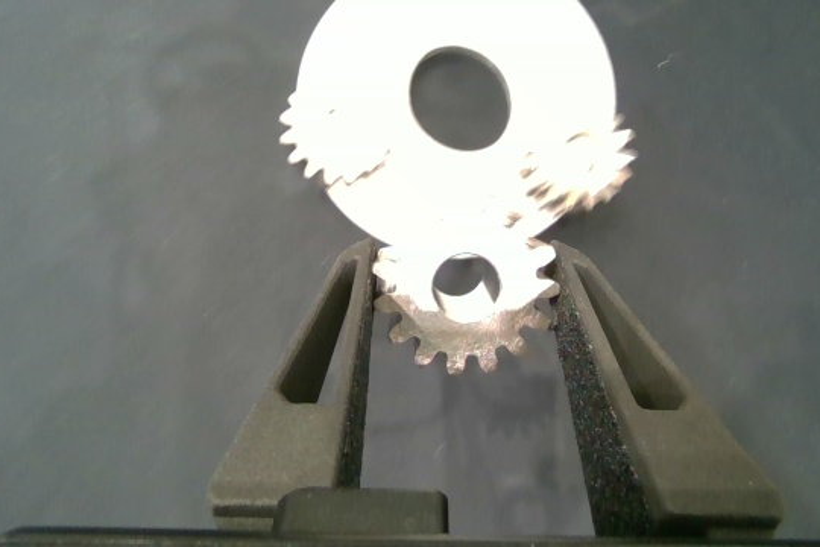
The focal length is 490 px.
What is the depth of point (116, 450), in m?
0.21
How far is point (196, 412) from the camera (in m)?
0.21
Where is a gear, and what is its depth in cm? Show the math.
Location: (460, 325)
Edge pixels: (461, 240), (472, 354)
Apparent span = sqrt((472 - 461)**2 + (354 - 240)**2) = 115 px
Real span ~ 2.5 cm
Depth = focal length * real span / apparent span = 490 * 2.5 / 115 = 10.7 cm
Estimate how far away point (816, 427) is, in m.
0.23
